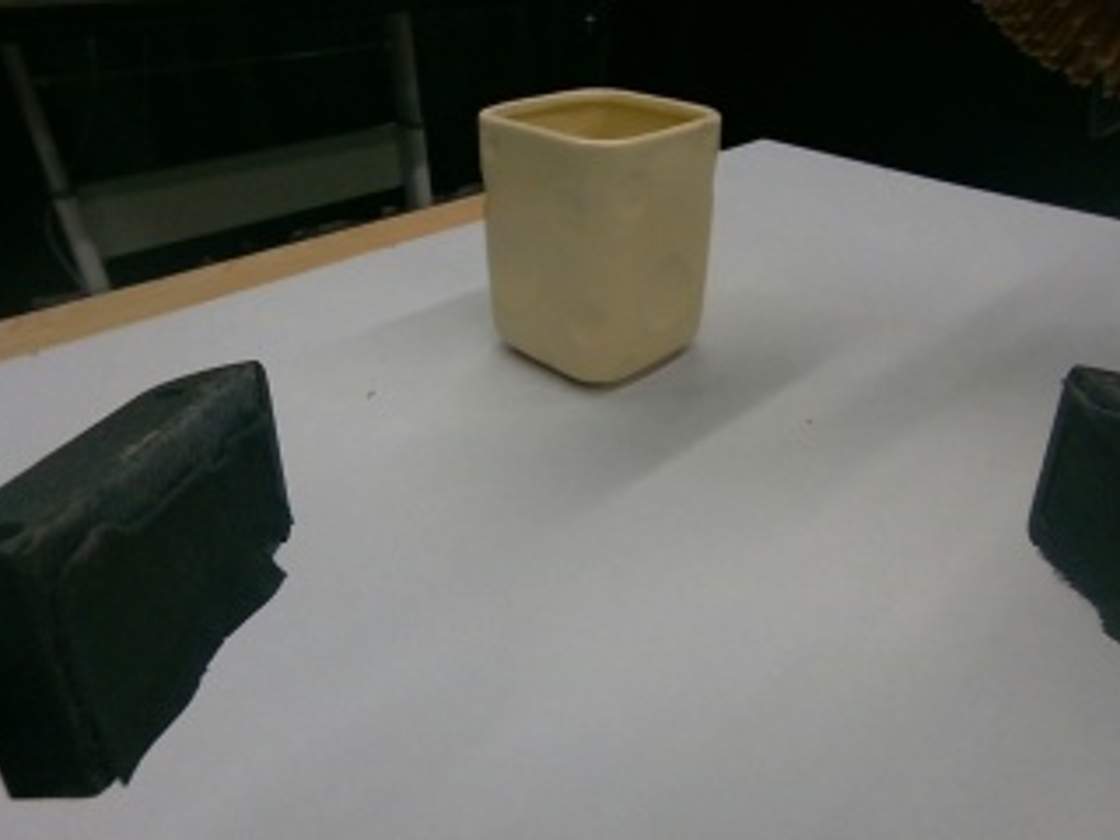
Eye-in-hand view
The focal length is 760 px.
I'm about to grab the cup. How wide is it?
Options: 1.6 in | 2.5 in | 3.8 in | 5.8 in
3.8 in
